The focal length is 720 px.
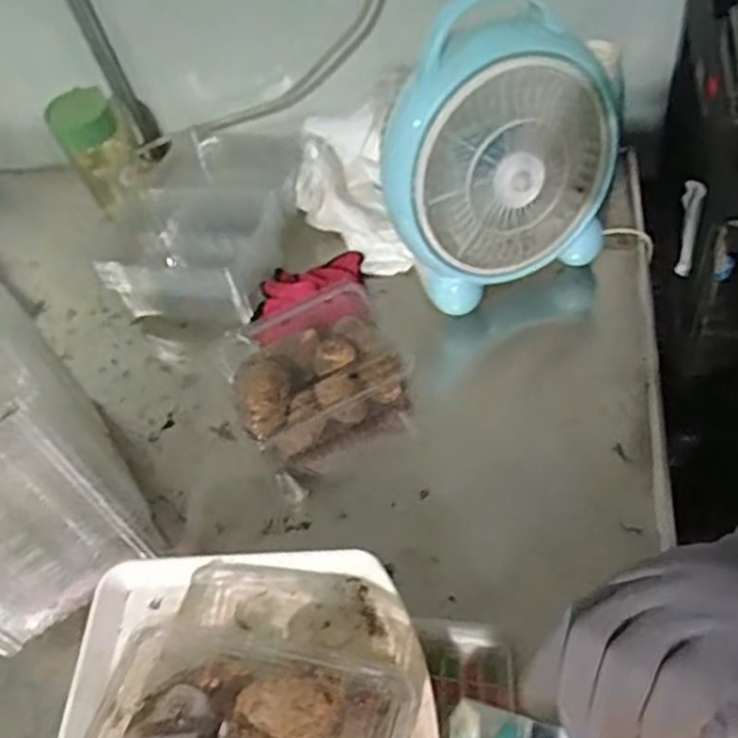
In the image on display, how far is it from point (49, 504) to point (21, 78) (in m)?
0.591

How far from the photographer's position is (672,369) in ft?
2.156

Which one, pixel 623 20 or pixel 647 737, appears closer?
pixel 647 737

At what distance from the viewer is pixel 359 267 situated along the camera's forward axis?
810mm

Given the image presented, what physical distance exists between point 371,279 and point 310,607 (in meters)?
0.427

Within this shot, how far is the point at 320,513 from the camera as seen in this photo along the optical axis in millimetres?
649

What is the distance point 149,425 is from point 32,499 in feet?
0.692

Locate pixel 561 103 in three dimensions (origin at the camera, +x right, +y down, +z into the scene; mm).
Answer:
(166, -217, 641)

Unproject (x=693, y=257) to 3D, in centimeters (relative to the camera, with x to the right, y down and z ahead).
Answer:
(32.0, -10.6, 70.6)

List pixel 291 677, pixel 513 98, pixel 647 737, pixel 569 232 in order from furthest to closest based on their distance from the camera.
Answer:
pixel 569 232, pixel 513 98, pixel 291 677, pixel 647 737

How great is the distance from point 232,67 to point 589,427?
0.567 m

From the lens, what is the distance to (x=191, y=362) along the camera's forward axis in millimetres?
785

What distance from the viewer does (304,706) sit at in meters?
0.360

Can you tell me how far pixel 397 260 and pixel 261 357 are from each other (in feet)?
0.687

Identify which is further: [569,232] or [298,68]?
[298,68]

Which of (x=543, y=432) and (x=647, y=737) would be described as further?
(x=543, y=432)

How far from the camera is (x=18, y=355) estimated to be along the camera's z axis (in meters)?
0.592

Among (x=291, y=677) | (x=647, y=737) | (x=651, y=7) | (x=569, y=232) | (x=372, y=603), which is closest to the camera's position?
(x=647, y=737)

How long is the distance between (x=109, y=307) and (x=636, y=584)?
2.329 feet

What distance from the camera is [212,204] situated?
83.4 cm

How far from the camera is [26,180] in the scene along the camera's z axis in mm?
967

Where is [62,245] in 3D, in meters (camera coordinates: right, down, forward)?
(-0.358, -0.135, 0.947)

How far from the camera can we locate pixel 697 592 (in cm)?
24.6
